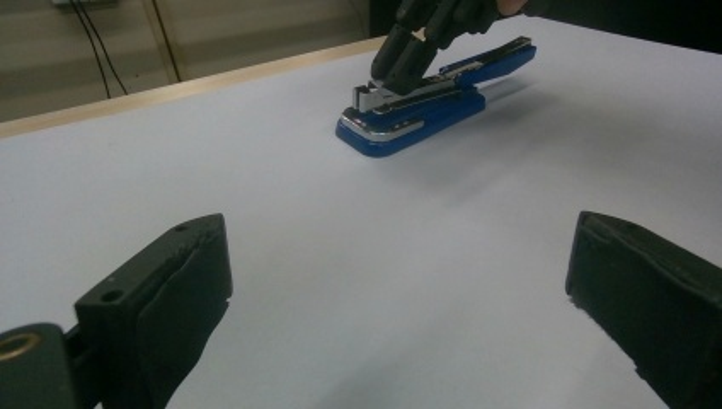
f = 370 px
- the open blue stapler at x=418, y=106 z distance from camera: 29 centimetres
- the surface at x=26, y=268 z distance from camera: 19 centimetres
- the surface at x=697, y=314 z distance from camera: 6 centimetres
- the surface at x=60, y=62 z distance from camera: 108 centimetres
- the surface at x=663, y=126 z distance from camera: 30 centimetres
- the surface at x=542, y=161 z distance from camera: 27 centimetres
